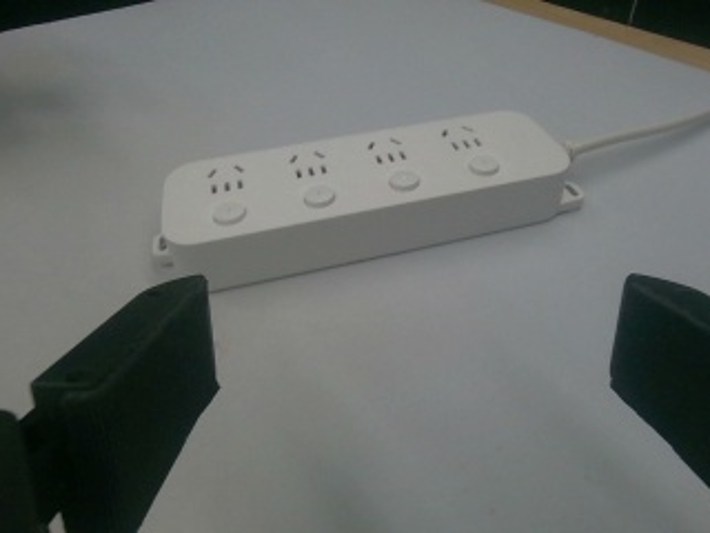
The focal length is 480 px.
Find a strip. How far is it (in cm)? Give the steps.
Pixel: (369, 183)
Opposite edges: (162, 235), (566, 152)
Apparent size = sqrt((566 - 162)**2 + (235 - 152)**2) = 412 px
Real size ~ 20.0 cm
Distance from the camera = focal length * real size / apparent size = 480 * 20.0 / 412 = 23.3 cm
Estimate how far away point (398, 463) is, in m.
0.170
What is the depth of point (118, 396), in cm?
6.3
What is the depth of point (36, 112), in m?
0.364
